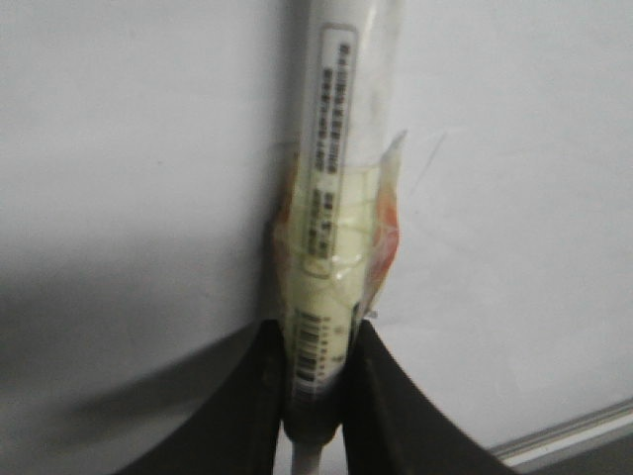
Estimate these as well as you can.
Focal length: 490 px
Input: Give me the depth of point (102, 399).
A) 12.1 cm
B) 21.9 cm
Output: A
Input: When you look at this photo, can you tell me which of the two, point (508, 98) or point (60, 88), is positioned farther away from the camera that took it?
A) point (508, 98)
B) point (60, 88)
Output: A
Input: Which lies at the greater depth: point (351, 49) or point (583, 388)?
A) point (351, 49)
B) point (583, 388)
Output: B
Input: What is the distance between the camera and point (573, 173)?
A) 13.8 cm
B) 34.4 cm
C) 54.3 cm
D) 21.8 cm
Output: A
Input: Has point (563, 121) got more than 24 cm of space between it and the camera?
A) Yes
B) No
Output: B
